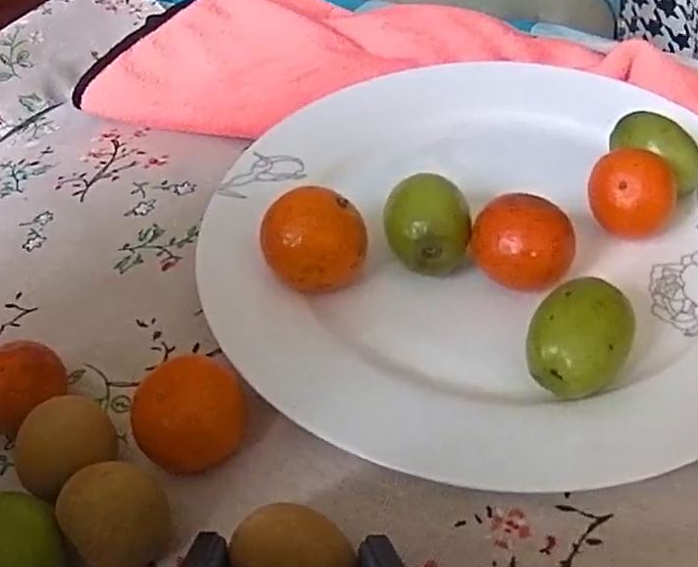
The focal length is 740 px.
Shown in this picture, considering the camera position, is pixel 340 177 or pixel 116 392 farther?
pixel 340 177

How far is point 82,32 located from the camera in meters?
0.42

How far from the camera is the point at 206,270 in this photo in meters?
0.23

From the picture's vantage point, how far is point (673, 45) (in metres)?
0.47

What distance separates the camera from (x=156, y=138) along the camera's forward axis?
33.3cm

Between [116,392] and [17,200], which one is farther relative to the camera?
[17,200]

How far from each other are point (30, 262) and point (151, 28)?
0.14 meters

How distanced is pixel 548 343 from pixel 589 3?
282 millimetres

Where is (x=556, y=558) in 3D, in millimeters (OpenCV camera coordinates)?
(51, 64, 162)

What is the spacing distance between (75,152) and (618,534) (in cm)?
28.9

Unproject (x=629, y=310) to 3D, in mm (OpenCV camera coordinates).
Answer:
(74, 6, 186)

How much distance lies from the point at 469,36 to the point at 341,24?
63mm

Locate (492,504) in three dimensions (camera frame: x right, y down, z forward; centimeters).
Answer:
(3.6, 5.3, 17.4)

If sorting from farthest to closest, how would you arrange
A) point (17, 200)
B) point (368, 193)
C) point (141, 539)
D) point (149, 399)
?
1. point (17, 200)
2. point (368, 193)
3. point (149, 399)
4. point (141, 539)

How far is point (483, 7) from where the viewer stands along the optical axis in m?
0.41

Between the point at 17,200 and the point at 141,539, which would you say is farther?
the point at 17,200

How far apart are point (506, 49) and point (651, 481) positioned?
21.2 centimetres

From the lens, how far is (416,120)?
0.961 ft

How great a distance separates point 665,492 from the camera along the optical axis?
173 mm

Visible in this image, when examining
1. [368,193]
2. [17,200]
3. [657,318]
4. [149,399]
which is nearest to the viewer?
[149,399]

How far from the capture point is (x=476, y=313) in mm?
219

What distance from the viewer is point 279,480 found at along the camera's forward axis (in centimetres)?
18.7

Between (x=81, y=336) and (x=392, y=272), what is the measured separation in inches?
4.17
